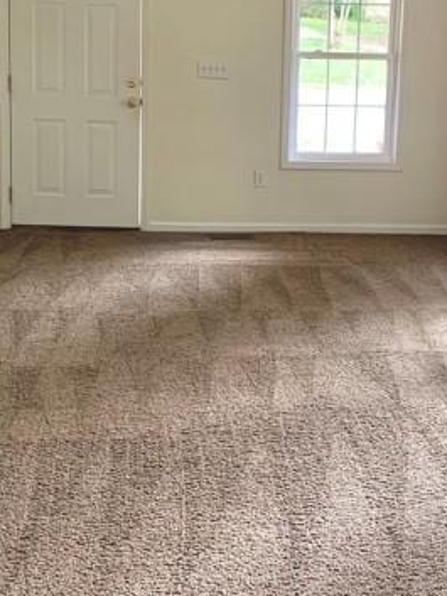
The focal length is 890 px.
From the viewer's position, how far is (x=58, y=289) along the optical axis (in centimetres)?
496

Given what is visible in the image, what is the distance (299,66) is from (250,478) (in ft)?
12.5

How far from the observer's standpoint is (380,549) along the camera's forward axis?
2.64 metres

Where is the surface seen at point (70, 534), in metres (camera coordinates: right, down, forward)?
(-0.44, 0.67, 2.71)

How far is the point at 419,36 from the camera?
6010 mm

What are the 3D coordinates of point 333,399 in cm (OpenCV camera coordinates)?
(44, 40, 363)

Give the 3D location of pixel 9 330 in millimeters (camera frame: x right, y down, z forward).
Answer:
(-1018, 143, 4338)

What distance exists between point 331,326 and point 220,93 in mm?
2347

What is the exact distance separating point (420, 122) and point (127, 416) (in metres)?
3.66

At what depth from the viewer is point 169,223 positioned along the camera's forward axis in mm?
6361

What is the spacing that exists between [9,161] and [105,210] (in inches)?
29.6

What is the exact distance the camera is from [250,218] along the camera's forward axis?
637 cm

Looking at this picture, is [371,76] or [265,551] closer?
[265,551]

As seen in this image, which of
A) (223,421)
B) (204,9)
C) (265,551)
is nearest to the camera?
(265,551)

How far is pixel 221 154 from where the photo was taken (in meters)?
6.24

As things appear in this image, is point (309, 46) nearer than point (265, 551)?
No

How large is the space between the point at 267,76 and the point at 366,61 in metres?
0.72

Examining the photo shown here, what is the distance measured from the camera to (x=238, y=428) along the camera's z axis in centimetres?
337

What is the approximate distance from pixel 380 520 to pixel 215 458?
0.63m

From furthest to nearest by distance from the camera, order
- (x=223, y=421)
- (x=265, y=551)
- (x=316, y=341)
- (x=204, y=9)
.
(x=204, y=9), (x=316, y=341), (x=223, y=421), (x=265, y=551)

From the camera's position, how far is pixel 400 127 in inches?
244

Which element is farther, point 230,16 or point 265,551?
point 230,16

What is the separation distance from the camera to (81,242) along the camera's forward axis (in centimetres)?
598
